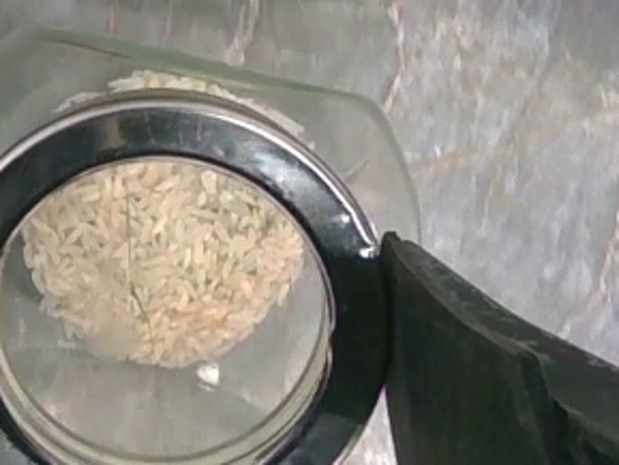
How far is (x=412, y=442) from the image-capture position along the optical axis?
13.5cm

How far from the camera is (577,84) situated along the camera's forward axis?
24.6 cm

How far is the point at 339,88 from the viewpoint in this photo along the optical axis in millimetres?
236

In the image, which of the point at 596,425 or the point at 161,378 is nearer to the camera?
the point at 596,425

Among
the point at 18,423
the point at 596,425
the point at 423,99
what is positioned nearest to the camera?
the point at 596,425

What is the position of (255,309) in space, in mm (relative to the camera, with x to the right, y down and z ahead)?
(-9, 11, 142)

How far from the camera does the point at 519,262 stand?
25.3 cm

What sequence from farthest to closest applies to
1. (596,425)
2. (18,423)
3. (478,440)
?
(18,423) → (478,440) → (596,425)

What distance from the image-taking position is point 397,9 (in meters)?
0.234

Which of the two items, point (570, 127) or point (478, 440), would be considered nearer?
point (478, 440)

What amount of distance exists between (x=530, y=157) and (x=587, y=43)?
3.2 cm

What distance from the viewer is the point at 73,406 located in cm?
13.7

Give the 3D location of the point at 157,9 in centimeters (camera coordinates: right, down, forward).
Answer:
(-3.8, -5.6, 22.4)

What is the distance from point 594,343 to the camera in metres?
0.262

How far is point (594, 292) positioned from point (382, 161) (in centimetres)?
6.8

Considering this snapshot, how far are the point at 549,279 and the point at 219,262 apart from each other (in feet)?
0.456

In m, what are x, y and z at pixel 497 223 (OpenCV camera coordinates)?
(0.048, -0.003, 0.250)

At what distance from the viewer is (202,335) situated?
0.142 meters

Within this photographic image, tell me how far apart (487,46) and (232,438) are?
0.138m

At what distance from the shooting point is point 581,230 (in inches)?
10.01

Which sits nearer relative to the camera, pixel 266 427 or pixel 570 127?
pixel 266 427

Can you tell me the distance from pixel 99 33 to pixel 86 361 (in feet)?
0.363
